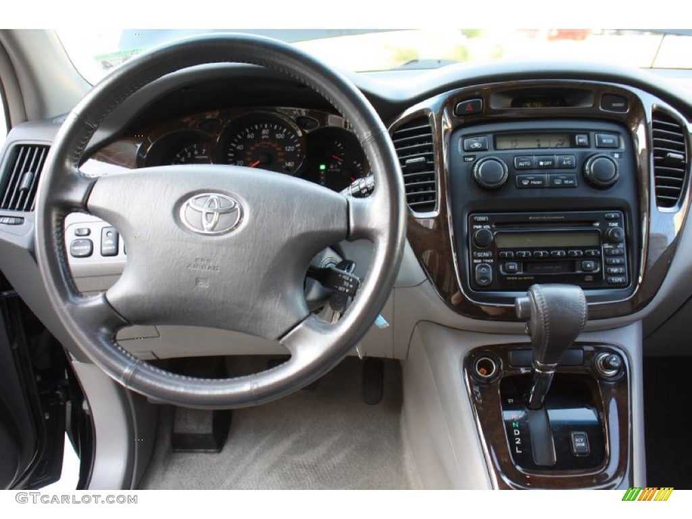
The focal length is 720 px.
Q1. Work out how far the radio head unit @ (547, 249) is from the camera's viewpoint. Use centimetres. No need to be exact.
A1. 94

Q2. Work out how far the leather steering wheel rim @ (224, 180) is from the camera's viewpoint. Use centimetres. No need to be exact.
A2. 76

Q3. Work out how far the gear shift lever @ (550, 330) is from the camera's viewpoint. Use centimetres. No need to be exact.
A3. 83

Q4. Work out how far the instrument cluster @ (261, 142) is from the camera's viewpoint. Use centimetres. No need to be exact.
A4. 100

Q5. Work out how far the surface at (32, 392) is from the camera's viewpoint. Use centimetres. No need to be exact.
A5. 111

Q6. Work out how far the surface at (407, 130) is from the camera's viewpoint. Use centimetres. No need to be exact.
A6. 94

